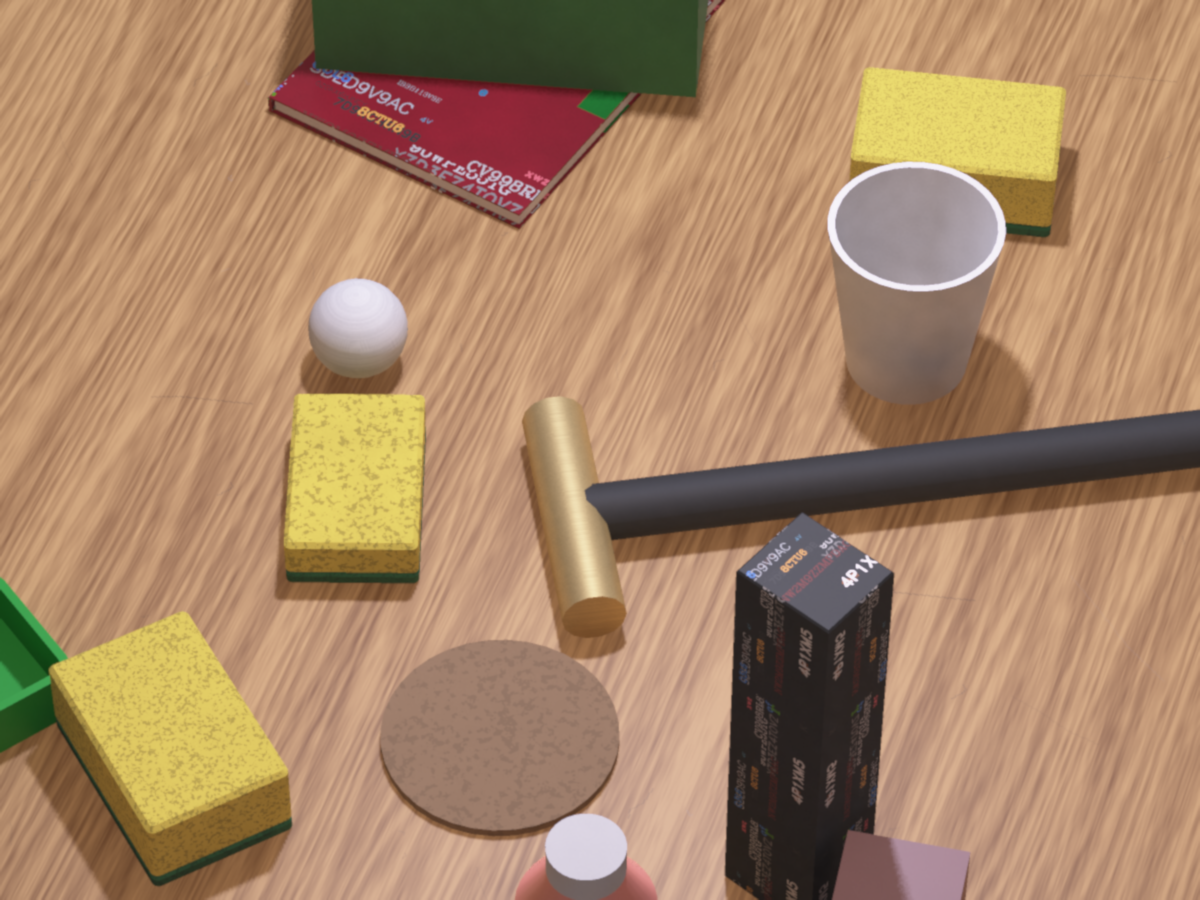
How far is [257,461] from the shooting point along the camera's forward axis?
6.542 feet

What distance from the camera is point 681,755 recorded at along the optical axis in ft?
6.209

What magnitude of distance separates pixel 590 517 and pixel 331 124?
0.271 meters

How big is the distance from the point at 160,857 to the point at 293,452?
0.687 ft

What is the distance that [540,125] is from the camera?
6.928 feet

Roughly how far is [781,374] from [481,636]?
0.632ft

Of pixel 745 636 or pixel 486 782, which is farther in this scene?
pixel 486 782

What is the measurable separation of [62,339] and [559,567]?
0.262 m

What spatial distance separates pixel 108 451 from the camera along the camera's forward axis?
6.554 feet

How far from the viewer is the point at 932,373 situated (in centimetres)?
199.8

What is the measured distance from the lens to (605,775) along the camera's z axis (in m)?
1.881

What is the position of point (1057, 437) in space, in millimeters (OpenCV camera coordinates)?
(192, -5, 1970)

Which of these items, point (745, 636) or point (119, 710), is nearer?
point (745, 636)

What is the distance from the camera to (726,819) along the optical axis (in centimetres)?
187.2

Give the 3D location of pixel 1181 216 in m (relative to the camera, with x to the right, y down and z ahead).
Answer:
(0.259, -0.104, 2.089)

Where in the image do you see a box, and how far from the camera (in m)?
(804, 710), 1.734 m

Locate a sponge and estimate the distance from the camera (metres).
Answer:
[355,489], 1.951 metres

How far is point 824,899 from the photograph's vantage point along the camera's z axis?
182.6cm
